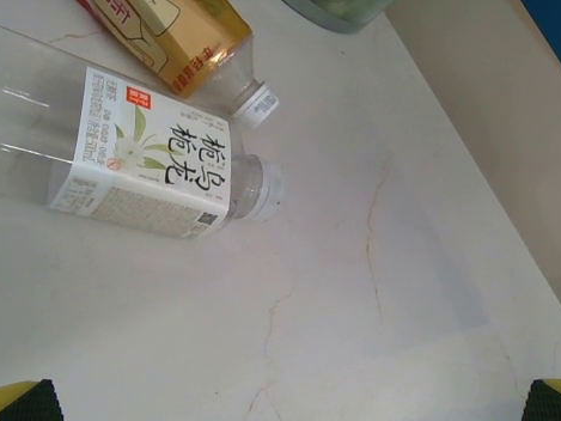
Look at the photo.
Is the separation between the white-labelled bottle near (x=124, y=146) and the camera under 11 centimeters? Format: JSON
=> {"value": false}
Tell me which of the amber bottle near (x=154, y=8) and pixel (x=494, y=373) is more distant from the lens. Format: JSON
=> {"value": "pixel (x=494, y=373)"}
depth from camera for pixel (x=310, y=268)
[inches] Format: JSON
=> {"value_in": 12.9}
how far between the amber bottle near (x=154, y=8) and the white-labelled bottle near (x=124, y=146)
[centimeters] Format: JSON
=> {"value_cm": 10.1}
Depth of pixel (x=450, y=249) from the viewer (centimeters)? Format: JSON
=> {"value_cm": 45.9}
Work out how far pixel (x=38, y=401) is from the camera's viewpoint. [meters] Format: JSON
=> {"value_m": 0.088}
